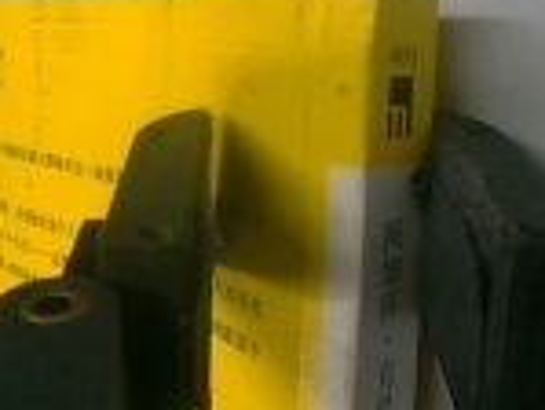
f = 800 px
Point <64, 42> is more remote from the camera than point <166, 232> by 5.5 centimetres.
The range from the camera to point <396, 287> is 8.8 centimetres.
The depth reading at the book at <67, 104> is 12.6 centimetres.
